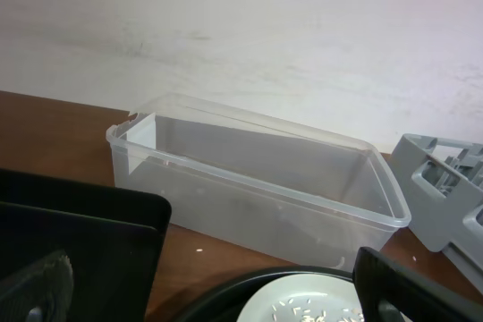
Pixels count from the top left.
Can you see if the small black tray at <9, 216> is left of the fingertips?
Yes

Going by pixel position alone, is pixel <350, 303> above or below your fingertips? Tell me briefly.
Pixel <350, 303> appears below the fingertips in the 2D image.

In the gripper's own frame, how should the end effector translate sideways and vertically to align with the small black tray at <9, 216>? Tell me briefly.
It's 8.7 in to the left and 4.6 in down.

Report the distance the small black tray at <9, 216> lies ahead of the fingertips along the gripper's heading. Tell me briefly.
It's 7.1 in.

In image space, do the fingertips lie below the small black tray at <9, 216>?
Yes.

